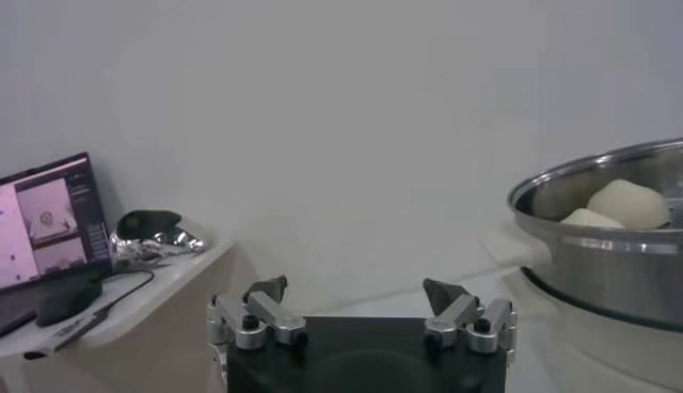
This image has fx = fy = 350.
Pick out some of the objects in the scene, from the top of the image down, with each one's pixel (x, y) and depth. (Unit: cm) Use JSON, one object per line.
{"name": "white steamed bun", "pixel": [632, 205], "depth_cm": 38.0}
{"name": "white steamed bun", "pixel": [584, 217], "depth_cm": 34.9}
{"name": "dark green object", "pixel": [136, 224], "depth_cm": 66.7}
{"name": "laptop", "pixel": [53, 228], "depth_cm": 73.8}
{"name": "metal steamer pot", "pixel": [635, 277], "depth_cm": 24.1}
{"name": "black computer mouse", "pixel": [62, 304], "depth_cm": 50.3}

